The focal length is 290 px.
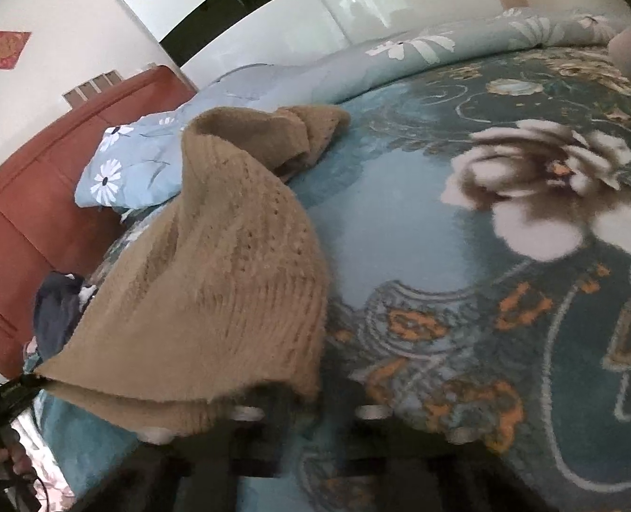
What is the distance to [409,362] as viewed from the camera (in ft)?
0.344

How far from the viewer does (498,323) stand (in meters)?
0.094

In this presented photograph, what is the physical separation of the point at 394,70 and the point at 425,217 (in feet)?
1.289

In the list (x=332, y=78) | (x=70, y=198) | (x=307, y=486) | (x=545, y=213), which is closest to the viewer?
(x=307, y=486)

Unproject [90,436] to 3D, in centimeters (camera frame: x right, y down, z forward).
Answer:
(-22.0, 17.1, 17.6)

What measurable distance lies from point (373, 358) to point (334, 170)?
19.6 cm

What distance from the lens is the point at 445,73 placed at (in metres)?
0.342

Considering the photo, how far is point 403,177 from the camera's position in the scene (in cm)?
19.9

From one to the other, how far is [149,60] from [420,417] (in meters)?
2.300

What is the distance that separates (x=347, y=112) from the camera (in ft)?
1.109

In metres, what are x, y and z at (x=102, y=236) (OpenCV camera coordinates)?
(-0.805, -0.091, 0.886)

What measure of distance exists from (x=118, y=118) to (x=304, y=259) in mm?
1506

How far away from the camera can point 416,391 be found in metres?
0.095

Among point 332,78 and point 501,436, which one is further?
point 332,78

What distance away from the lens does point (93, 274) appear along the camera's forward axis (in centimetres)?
76.1

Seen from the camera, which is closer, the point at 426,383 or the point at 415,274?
the point at 426,383

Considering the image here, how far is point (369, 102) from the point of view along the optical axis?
15.27 inches

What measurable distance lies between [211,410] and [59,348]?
506mm

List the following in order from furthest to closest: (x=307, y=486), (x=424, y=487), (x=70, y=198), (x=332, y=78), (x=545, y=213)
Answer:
1. (x=70, y=198)
2. (x=332, y=78)
3. (x=545, y=213)
4. (x=307, y=486)
5. (x=424, y=487)

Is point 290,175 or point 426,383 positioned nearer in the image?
point 426,383

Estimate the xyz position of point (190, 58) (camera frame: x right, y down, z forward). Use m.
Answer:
(-0.855, -1.435, 1.567)

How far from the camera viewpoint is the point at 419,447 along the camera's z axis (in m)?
0.067

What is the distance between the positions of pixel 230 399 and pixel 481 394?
0.097m
